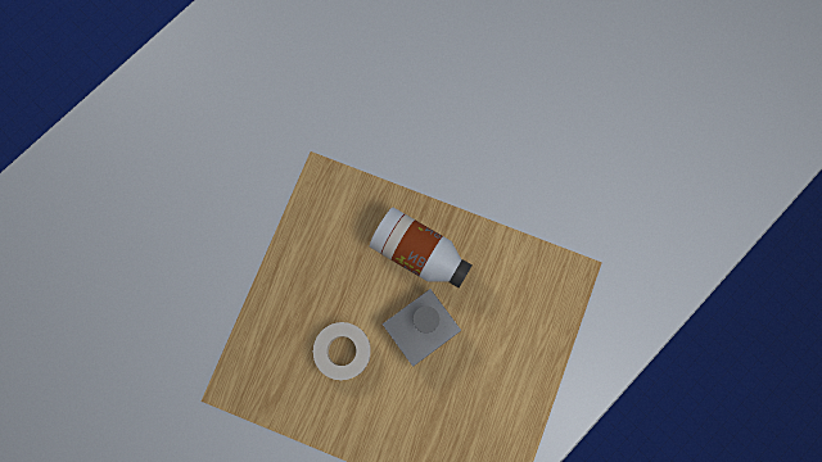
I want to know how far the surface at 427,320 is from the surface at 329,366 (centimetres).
11.8
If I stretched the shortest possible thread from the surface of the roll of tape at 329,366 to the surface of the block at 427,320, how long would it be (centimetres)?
2.2
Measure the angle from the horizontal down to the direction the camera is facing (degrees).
79
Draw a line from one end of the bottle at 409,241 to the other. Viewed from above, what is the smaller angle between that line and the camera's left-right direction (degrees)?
31
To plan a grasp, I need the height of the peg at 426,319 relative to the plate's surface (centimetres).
1.2
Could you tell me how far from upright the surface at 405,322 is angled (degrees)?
90
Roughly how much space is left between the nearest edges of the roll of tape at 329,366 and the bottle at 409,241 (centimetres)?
8.2
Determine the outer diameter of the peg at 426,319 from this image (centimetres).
2.8
